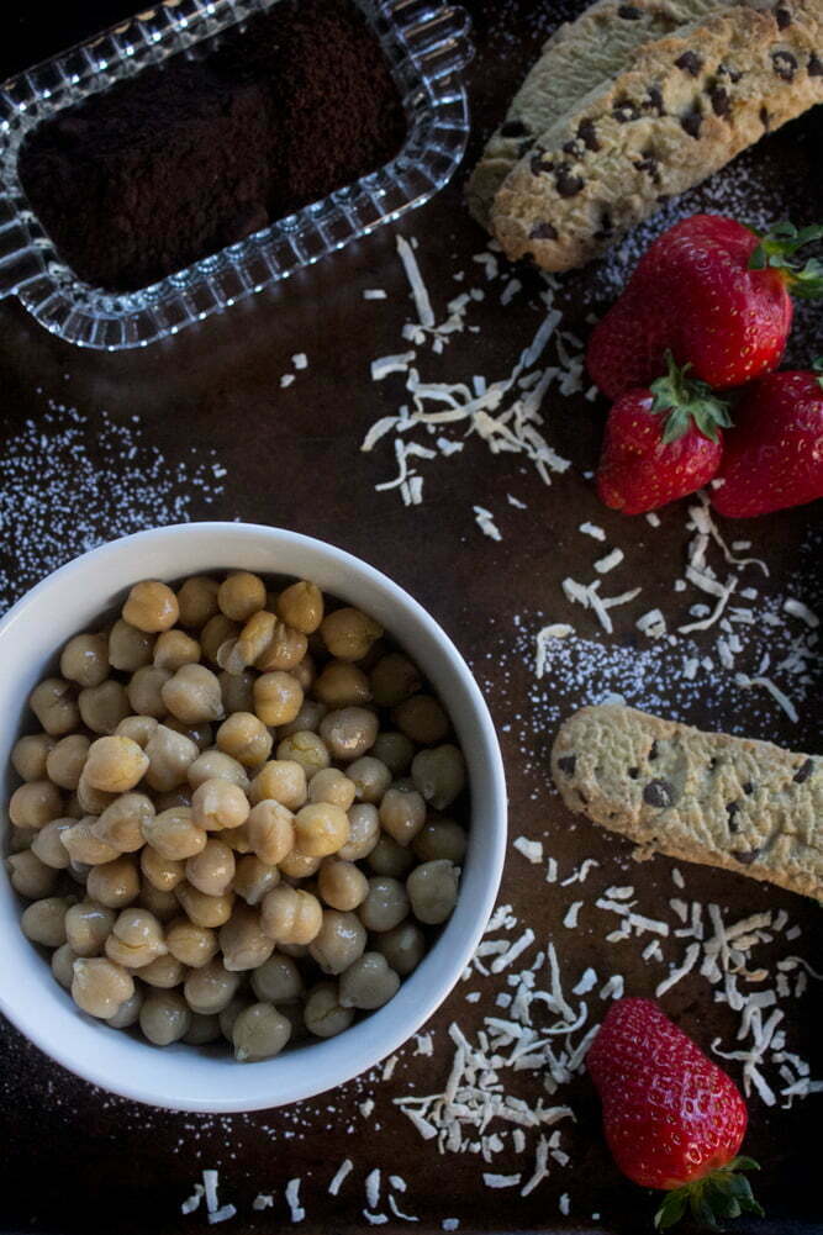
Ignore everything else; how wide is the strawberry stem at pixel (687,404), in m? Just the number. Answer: 0.018
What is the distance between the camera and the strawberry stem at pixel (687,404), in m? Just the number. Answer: 0.395
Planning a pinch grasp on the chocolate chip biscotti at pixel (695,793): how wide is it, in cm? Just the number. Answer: 2.8
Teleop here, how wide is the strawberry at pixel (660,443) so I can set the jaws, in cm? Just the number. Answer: 2.6
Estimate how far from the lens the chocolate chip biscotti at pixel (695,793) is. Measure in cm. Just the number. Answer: 40.2
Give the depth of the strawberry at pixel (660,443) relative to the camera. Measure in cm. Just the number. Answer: 39.5
